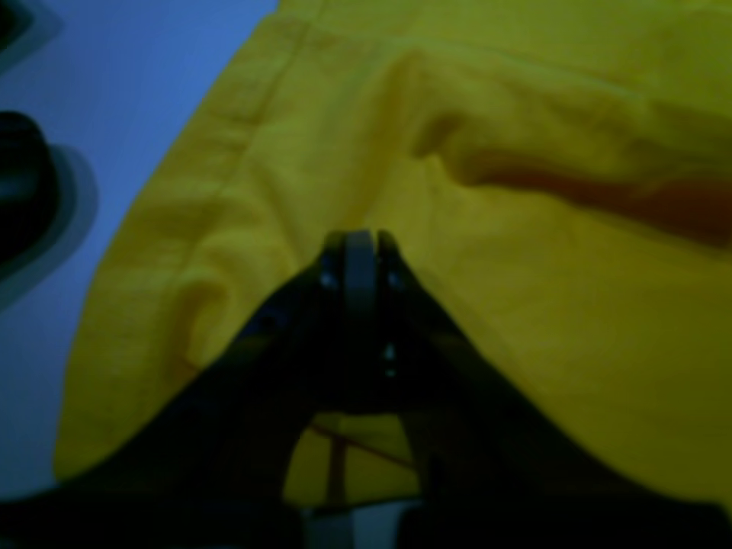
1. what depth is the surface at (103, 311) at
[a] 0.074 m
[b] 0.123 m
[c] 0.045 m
[b]
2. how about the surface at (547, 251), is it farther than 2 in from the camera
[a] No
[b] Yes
[b]
